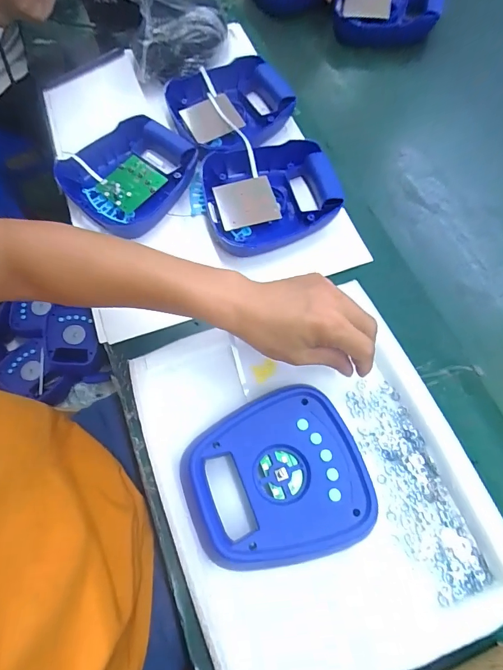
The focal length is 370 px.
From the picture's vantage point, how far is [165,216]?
54.2cm

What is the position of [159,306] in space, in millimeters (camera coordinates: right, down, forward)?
(-96, -29, 379)

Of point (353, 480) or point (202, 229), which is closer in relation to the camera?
point (353, 480)

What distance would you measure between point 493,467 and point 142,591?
453 millimetres

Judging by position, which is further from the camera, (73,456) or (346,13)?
(346,13)

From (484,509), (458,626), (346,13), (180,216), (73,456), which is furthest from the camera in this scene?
(346,13)

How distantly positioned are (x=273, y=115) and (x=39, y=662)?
0.720 m

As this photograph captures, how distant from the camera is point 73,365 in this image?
0.873 metres

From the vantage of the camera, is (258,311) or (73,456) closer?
(258,311)

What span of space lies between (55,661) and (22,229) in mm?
396

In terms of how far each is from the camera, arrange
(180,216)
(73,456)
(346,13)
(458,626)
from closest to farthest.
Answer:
(458,626)
(73,456)
(180,216)
(346,13)

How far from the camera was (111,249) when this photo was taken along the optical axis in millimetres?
367

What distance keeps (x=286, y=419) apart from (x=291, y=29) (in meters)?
0.829

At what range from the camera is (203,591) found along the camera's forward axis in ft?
1.065

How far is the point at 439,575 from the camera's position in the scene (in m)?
0.343

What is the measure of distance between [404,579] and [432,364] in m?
0.238

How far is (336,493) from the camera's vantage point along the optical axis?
341mm

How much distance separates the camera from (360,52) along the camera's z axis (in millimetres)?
748

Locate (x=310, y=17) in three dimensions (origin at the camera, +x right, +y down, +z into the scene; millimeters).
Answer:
(114, -617, 769)

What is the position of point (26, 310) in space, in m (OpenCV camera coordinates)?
(-0.592, -0.061, 0.936)

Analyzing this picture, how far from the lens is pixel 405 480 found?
38.0 centimetres

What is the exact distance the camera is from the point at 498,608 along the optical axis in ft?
1.041

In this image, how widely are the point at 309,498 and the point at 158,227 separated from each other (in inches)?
16.66
